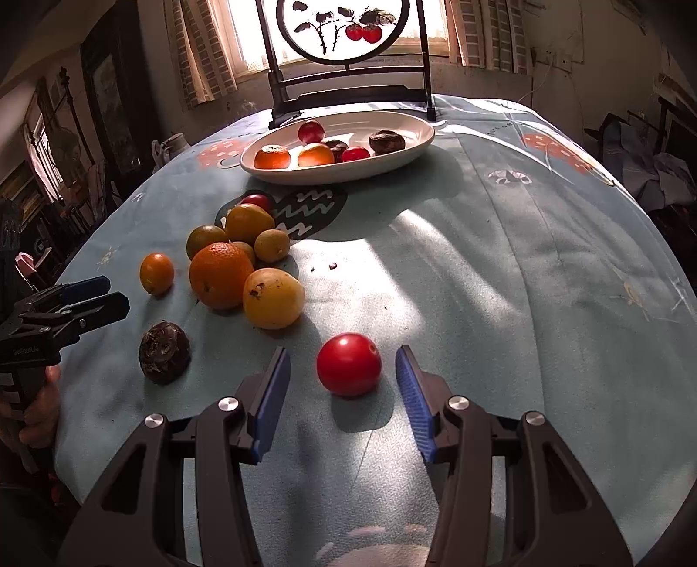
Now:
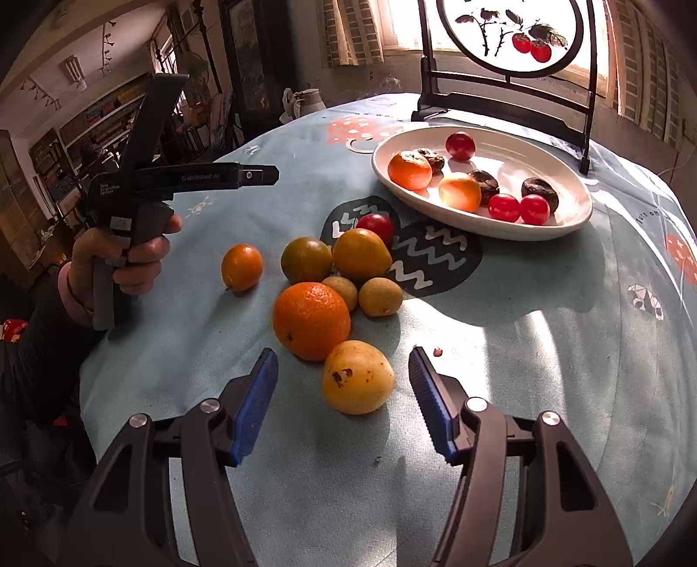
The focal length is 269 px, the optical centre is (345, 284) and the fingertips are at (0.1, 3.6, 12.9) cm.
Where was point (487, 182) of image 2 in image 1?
[337, 146]
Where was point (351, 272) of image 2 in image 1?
[244, 238]
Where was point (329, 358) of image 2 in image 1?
[244, 289]
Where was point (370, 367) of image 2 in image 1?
[277, 277]
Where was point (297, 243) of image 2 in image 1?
[196, 231]
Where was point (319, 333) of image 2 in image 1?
[231, 278]
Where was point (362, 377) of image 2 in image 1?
[273, 285]
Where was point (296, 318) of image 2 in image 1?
[209, 271]
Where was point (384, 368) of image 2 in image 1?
[289, 277]
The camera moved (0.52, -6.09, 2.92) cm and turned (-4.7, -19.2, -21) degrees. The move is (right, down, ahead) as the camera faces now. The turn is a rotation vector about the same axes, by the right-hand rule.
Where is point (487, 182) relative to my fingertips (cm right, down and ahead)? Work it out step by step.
In image 1: (337, 146)
Lens distortion: large, but it has little effect on this depth
Without the rotation = (337, 146) rotated by (4.7, 19.2, 21) degrees = (493, 129)
Parallax in y = 129 − 182 = -53 px
Pixels from centre = 129 − 284 = -155 px
Depth = (focal length × move down − pixels from centre × move ahead) ÷ parallax = (269 × (-6.09) − (-155) × 2.92) ÷ (-53) = (-1638.21 − (-452.6)) ÷ (-53) = -1185.61 ÷ (-53) = 22.4 cm
Right of the camera ≈ 13.9 cm
Down from the camera ≈ -10.1 cm
From the fingertips = (right, down, depth) − fingertips = (13.9, -10.1, 22.4) − (0.1, 3.6, 12.9) = (13.8, -13.7, 9.5) cm
Between the fingers? no
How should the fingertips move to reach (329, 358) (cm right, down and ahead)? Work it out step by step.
In image 1: (244, 289)
Lens distortion: small
Without the rotation = (244, 289) rotated by (4.7, 19.2, 21) degrees = (345, 249)
Parallax in y = 249 − 358 = -109 px
Pixels from centre = 249 − 284 = -35 px
Depth = (focal length × move down − pixels from centre × move ahead) ÷ parallax = (269 × (-6.09) − (-35) × 2.92) ÷ (-109) = (-1638.21 − (-102.2)) ÷ (-109) = -1536.01 ÷ (-109) = 14.1 cm
Right of the camera = (x − centre x) × depth ÷ focal length = (329 − 345) × 14.1 ÷ 269 = -0.8 cm
Down from the camera = (y − centre y) × depth ÷ focal length = (358 − 284) × 14.1 ÷ 269 = 3.9 cm
From the fingertips = (right, down, depth) − fingertips = (-0.8, 3.9, 14.1) − (0.1, 3.6, 12.9) = (-0.9, 0.3, 1.2) cm
Between the fingers? maybe
